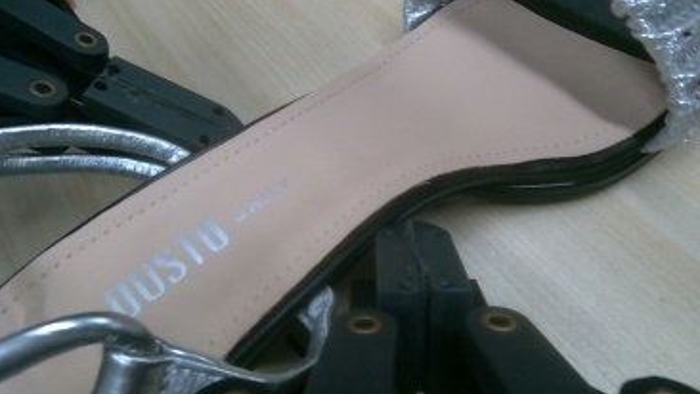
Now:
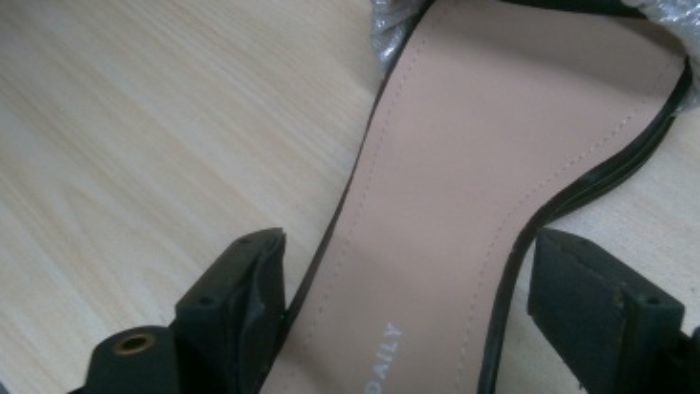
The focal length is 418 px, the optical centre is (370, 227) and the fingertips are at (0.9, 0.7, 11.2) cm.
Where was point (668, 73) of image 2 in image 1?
[647, 110]
